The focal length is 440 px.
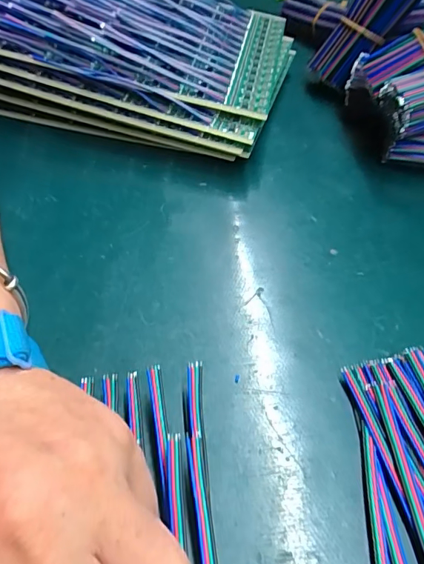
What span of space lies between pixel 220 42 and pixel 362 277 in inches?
9.13

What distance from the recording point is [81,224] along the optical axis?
280mm

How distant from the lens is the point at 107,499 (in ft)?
0.402

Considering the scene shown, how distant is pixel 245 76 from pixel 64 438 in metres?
0.301

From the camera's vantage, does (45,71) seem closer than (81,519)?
No

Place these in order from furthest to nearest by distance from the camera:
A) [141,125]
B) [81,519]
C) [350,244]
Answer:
1. [141,125]
2. [350,244]
3. [81,519]

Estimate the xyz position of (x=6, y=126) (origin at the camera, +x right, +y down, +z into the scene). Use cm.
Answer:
(-16.6, -12.6, 34.8)

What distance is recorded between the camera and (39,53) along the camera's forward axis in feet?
0.995

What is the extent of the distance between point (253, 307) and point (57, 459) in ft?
0.484

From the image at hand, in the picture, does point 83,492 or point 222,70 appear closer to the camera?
point 83,492

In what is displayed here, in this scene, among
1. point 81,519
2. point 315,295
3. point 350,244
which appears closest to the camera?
point 81,519

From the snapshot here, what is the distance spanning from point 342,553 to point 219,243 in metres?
0.171

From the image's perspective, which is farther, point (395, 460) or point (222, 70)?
point (222, 70)

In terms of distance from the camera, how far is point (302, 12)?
461mm

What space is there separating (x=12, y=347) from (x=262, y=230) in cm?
17.4

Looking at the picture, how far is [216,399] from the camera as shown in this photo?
0.703ft

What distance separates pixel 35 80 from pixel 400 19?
0.290 m

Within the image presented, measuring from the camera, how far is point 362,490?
0.192m

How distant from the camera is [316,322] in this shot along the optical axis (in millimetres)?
242

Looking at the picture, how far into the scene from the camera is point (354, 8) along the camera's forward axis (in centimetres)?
35.9

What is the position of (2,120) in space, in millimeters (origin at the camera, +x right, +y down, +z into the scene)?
(-170, -131, 351)

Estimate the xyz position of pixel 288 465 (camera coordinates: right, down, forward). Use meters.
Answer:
(0.034, 0.081, 0.197)

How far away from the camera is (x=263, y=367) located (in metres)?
0.225
